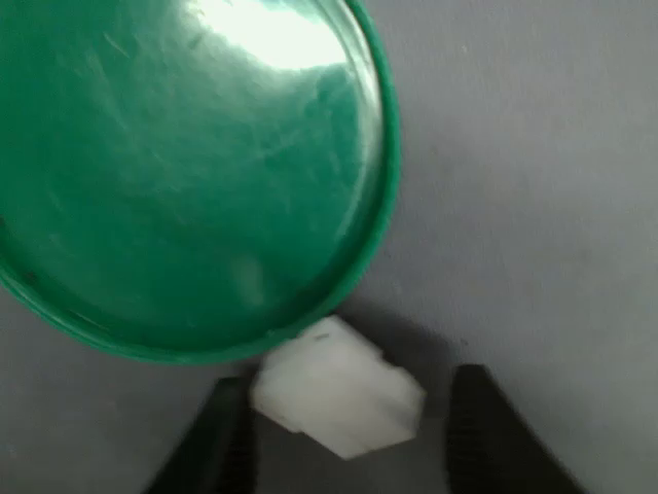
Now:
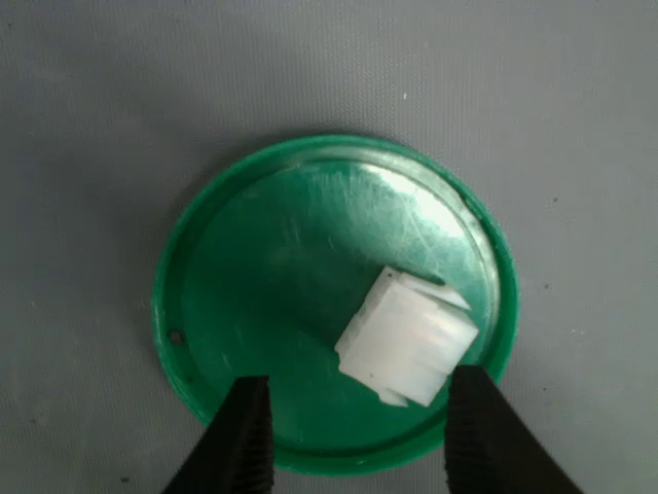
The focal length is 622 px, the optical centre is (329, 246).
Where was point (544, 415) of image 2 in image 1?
[443, 196]
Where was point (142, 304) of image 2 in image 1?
out of view
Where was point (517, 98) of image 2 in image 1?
out of view
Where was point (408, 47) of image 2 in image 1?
out of view
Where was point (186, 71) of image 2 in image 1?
out of view
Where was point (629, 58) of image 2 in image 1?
out of view
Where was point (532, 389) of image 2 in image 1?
[415, 160]
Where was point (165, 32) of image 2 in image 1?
out of view
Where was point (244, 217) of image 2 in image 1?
out of view
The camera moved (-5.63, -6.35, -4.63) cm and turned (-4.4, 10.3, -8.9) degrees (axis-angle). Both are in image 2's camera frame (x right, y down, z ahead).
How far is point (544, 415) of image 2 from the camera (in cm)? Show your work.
Same point in image 1: (443, 196)
Lens distortion: small
With the camera's turn undone = (443, 196) rotated by (4.4, -10.3, 8.9) degrees = (341, 158)
Shift in y = 158 - 415 = -257 px
Pixels from centre = 158 - 246 = -88 px
Depth = (focal length * move down - pixels from centre * move ahead) / shift = (622 * (-6.35) - (-88) * (-4.63)) / (-257) = (-3949.7 - 407.44) / (-257) = -4357.14 / (-257) = 17.0 cm
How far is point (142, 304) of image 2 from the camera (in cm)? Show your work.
Same point in image 1: out of view, so can't triangulate
Estimated depth ~ 15.7 cm
